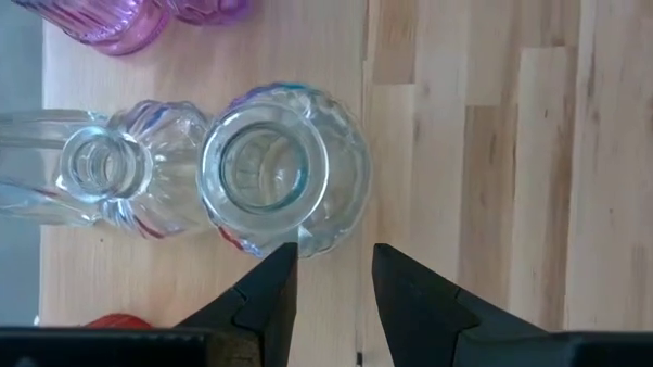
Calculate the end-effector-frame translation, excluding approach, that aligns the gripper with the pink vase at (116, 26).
109 mm left and 77 mm up.
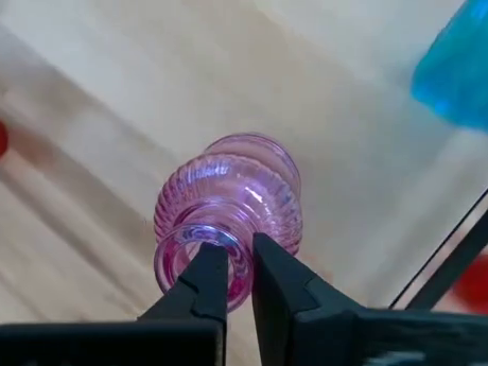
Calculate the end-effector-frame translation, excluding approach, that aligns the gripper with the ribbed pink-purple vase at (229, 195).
2 mm left and 12 mm up.
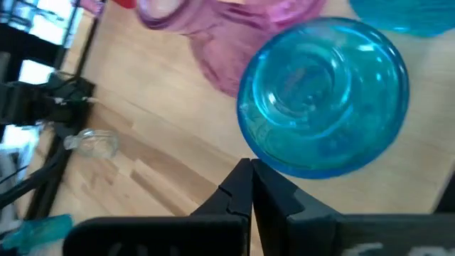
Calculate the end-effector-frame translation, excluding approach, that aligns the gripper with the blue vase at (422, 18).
100 mm right and 69 mm up.
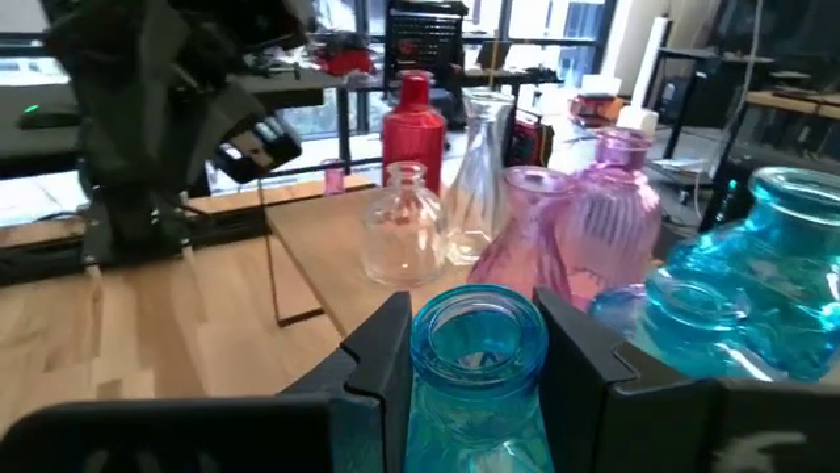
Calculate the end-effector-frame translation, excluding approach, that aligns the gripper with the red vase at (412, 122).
26 mm left and 18 mm up.
